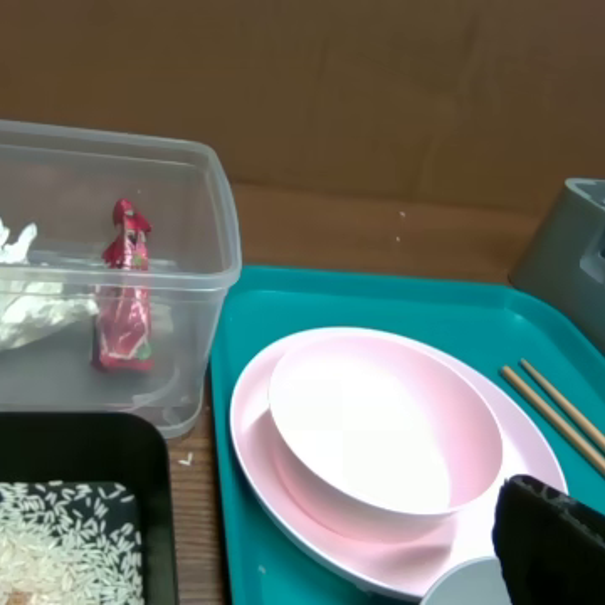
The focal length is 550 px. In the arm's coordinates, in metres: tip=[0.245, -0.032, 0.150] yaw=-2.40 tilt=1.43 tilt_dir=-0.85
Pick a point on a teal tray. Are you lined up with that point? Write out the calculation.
Teal tray: pixel (483, 321)
Spot straight below the gripper: below the image
Error right in the image ≈ 0.230 m
Error up in the image ≈ 0.306 m
Image right, in the arm's axes = (cos(yaw), sin(yaw)) = (cos(-2.40), sin(-2.40)) = (-0.737, -0.675)
Image up, in the arm's axes = (-sin(yaw), cos(yaw)) = (0.675, -0.737)
Move = error right * image right + error up * image up = 0.230 * (-0.737, -0.675) + 0.306 * (0.675, -0.737) = (0.037, -0.381) m
Target = tip + move = (0.245, -0.032) + (0.037, -0.381) = (0.282, -0.413) m
Distance to move = sqrt(0.037^2 + (-0.381)^2) = 0.383 m
Lined up (within 0.02 m)? 0.383 >= 0.02, so no
